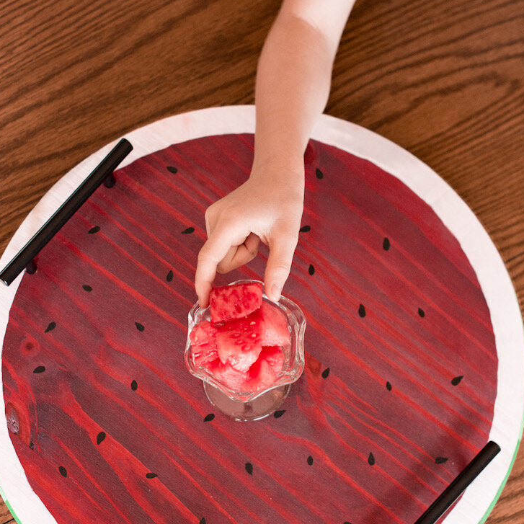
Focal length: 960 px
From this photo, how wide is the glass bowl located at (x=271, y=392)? 97 millimeters
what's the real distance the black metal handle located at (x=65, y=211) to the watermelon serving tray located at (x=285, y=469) 268 millimeters
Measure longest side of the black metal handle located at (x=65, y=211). 149 millimeters
